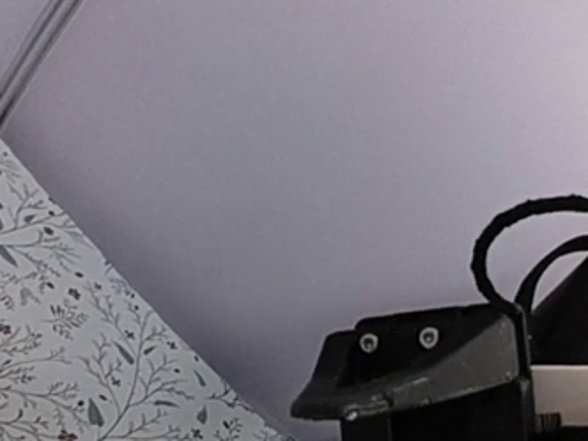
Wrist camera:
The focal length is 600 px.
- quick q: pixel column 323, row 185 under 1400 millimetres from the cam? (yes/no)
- yes
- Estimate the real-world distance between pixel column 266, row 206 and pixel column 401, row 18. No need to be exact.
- 283 millimetres
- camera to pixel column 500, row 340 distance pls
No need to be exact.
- 176 millimetres
